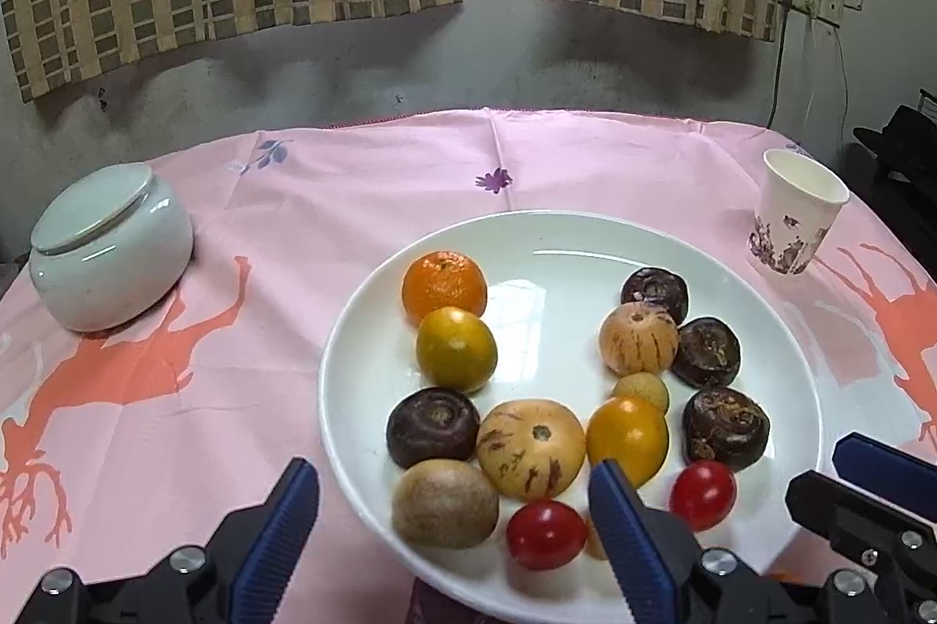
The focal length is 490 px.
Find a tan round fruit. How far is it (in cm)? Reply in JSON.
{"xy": [532, 448], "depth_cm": 18.2}
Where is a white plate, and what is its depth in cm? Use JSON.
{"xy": [554, 270], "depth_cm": 29.7}
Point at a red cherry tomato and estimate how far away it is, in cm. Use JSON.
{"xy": [545, 533], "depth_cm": 16.5}
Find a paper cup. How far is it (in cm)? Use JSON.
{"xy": [804, 195], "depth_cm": 24.4}
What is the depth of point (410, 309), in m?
0.257
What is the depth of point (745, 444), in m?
0.187
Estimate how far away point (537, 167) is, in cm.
39.4
